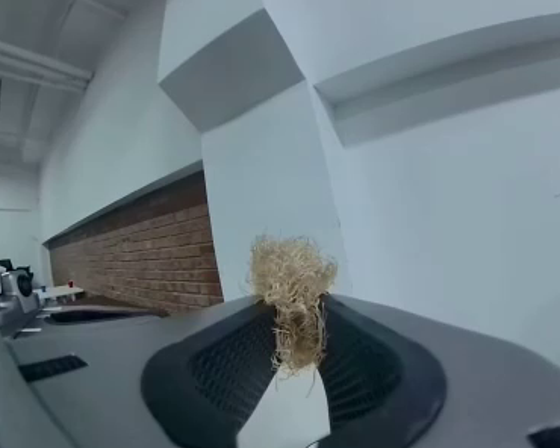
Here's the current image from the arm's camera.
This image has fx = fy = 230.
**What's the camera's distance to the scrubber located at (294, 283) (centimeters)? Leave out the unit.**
11

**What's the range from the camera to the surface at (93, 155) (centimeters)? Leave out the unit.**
135

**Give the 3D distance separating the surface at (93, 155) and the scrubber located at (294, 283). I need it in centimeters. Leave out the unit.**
189

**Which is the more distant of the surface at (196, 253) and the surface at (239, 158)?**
surface at (196, 253)

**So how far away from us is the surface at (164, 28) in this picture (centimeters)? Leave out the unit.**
55

